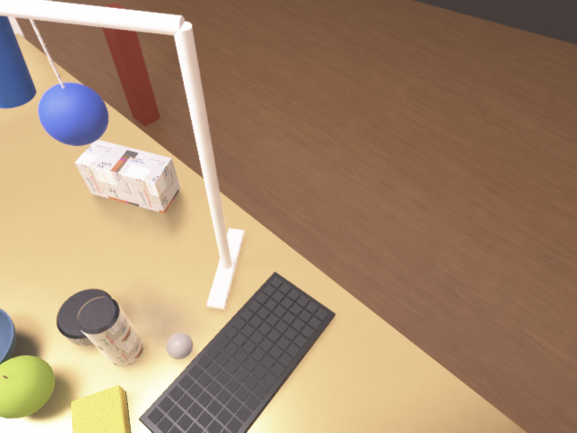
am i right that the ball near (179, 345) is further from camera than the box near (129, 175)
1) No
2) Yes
1) No

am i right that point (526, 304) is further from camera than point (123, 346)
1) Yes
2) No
1) Yes

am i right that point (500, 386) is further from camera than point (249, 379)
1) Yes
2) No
1) Yes

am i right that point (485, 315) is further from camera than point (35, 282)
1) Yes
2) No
1) Yes

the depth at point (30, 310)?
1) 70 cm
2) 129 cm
1) 70 cm

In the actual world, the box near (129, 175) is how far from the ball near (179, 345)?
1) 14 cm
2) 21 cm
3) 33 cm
3) 33 cm

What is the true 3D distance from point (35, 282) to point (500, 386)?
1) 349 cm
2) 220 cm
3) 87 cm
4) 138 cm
4) 138 cm

